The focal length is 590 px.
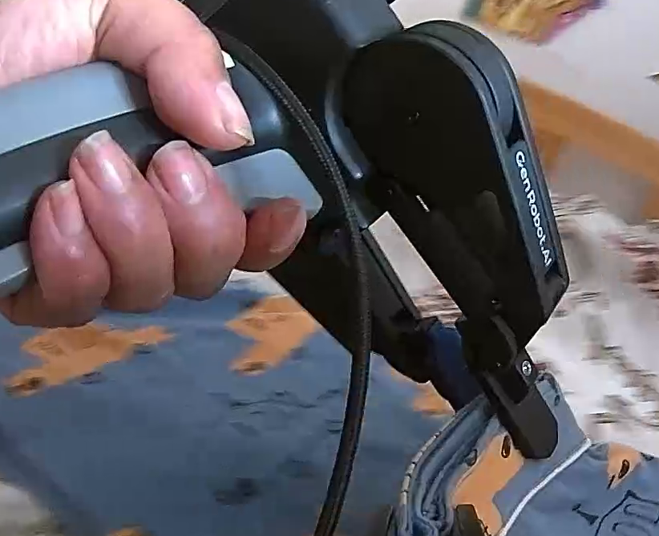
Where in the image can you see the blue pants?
(650, 506)

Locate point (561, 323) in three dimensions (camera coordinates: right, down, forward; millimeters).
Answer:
(194, 44, 477)

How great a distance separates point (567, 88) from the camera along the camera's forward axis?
2.704 feet

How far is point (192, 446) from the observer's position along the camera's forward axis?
9.13 inches

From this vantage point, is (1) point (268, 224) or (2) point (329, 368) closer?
(1) point (268, 224)

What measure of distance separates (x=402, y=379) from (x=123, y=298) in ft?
0.697

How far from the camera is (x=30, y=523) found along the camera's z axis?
0.178 metres

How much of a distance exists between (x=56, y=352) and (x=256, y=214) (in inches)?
6.59

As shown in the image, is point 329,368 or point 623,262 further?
point 623,262

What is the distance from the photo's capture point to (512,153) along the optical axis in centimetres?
13.2

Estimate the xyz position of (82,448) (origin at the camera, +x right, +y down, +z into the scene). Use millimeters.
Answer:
(-99, 66, 215)

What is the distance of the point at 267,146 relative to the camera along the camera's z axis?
5.77 inches

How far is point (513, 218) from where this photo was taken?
0.139 m

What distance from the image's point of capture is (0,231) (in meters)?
0.107

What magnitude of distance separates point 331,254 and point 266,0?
0.257 feet

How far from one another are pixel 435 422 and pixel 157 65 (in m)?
0.216

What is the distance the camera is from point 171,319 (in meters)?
0.323

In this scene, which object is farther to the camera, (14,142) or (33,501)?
(33,501)
